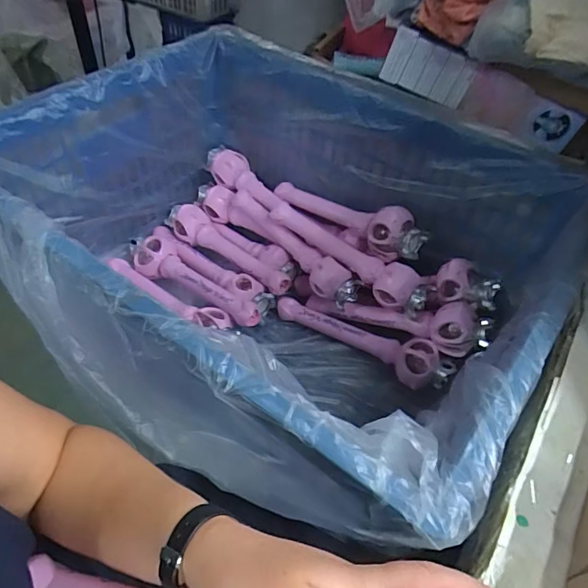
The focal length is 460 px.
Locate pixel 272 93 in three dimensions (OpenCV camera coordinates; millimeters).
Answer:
(-46, -410, 947)

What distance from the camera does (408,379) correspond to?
89.0 cm

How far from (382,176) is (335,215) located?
0.125m

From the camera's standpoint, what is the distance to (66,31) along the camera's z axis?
1.470 metres

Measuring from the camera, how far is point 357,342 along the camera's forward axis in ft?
3.050

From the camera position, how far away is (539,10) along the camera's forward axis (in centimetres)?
62.5

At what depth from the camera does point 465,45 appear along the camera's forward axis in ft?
2.417

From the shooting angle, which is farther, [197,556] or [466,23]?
[466,23]

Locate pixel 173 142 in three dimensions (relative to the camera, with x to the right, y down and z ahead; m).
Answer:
(-0.262, -0.327, 0.980)

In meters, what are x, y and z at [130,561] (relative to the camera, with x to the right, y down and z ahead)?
(-0.096, 0.157, 0.261)

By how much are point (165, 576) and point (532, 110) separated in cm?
83.8

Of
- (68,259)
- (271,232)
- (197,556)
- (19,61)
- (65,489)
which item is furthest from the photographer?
(19,61)

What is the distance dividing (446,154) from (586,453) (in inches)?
21.00

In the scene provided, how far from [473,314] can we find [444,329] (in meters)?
0.060

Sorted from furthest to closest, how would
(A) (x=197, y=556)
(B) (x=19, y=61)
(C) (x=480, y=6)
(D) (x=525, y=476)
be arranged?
1. (B) (x=19, y=61)
2. (C) (x=480, y=6)
3. (D) (x=525, y=476)
4. (A) (x=197, y=556)

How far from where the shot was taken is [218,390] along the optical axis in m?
0.423

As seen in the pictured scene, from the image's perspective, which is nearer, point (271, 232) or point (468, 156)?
point (468, 156)

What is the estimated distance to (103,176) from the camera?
0.856 m

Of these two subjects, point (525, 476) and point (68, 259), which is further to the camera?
point (68, 259)

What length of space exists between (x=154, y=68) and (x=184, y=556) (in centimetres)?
84.3

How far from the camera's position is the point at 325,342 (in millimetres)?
952

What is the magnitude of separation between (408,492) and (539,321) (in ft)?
0.854

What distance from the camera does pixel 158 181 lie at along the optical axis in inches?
39.72
